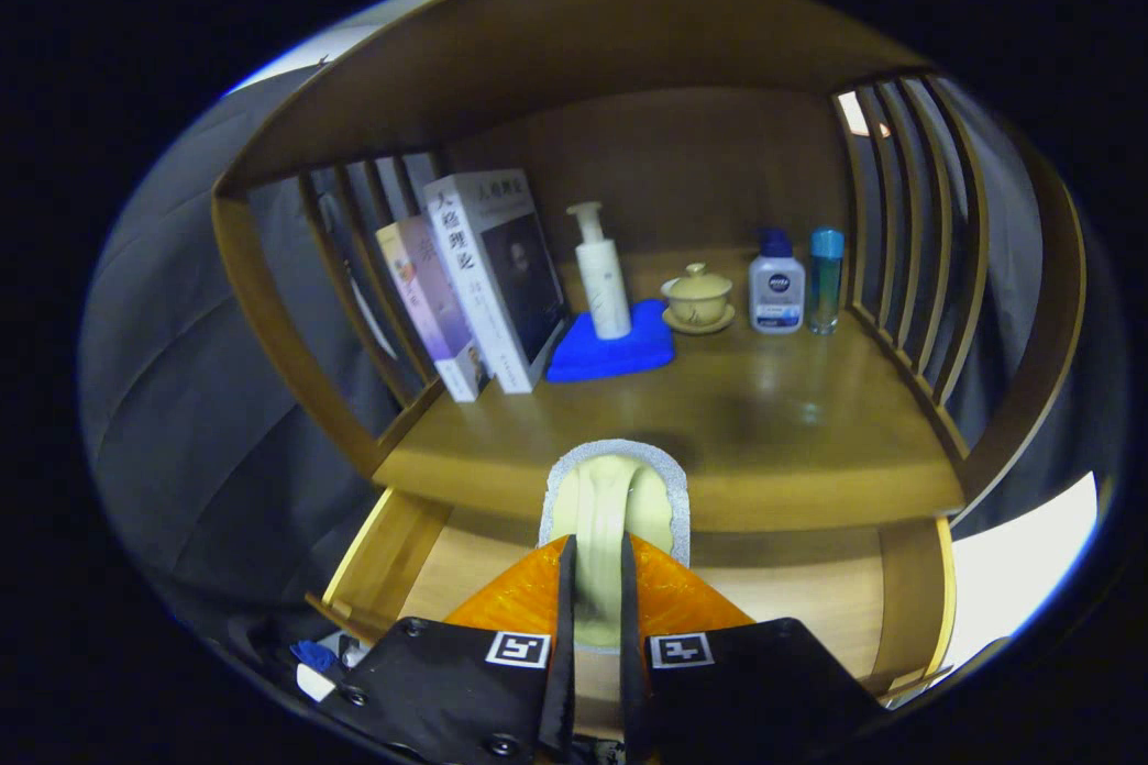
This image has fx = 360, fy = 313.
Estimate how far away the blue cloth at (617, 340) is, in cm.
40.3
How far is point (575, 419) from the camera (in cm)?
33.3
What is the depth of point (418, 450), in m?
0.34
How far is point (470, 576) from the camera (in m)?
0.33
